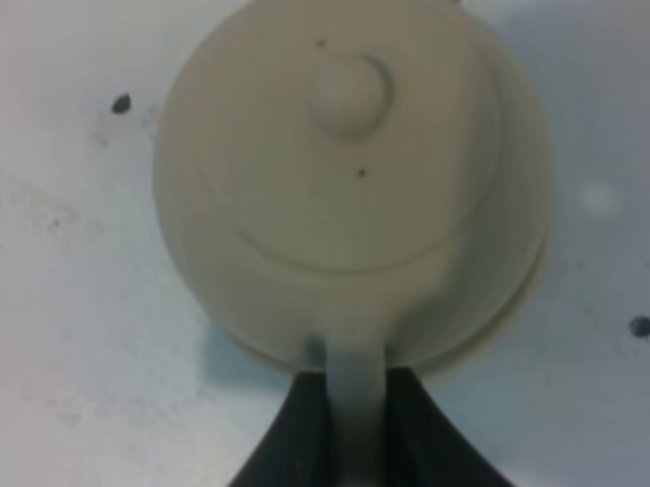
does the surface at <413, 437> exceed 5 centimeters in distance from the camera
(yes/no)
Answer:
yes
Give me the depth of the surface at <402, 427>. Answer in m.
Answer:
0.093 meters
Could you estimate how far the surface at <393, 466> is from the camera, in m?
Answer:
0.102 meters
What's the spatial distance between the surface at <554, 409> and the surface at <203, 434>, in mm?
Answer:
108 millimeters
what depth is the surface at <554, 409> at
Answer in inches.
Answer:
7.5 inches
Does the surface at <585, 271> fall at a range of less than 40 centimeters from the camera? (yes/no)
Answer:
yes
